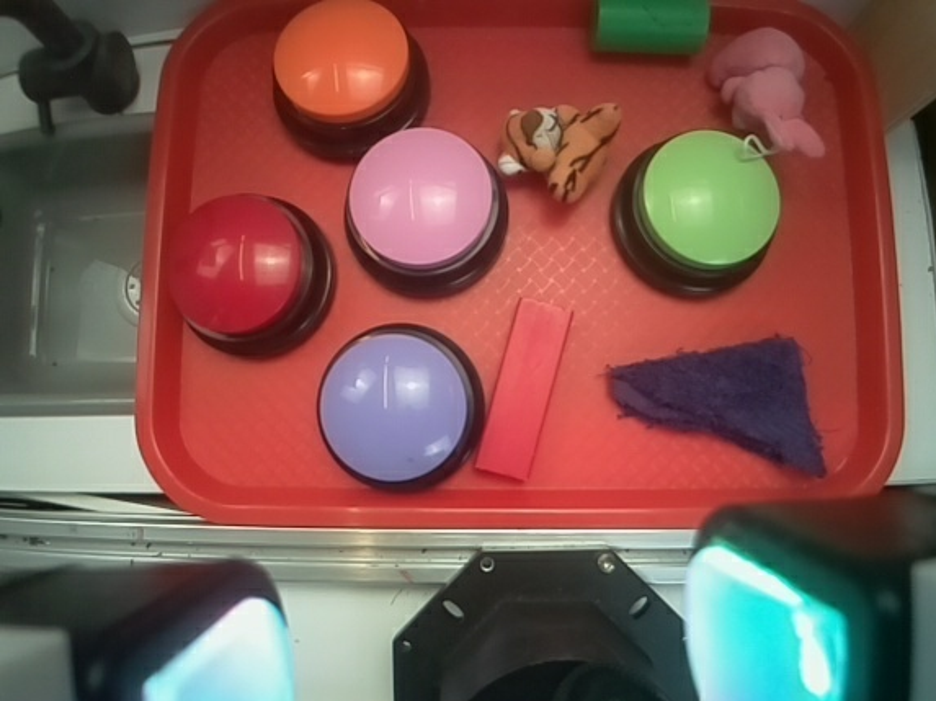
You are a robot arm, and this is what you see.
Camera-to-pink plush toy range? Reply in plain English.
Answer:
Maybe 267 mm.
check: width of the pink button located at 427,200 < 120 mm? Reply YES or NO.
Answer:
YES
How much distance lies between the green button located at 706,203 and the pink button located at 427,200, point to point? Reply in plain English.
Answer:
139 mm or so.
